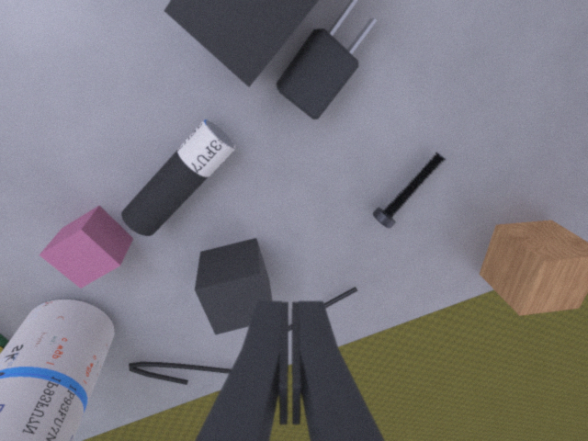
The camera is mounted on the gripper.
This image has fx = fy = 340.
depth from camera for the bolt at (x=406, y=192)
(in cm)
21.0 cm

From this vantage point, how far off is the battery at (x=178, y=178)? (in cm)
17.3 cm

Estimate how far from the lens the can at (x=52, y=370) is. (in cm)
17.9 cm

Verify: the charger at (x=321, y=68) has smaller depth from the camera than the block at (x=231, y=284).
yes

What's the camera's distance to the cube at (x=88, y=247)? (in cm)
17.7 cm

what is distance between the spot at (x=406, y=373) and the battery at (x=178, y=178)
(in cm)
144.4 cm

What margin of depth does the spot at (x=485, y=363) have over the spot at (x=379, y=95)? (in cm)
122.6 cm

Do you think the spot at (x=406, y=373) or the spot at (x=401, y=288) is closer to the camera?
the spot at (x=401, y=288)

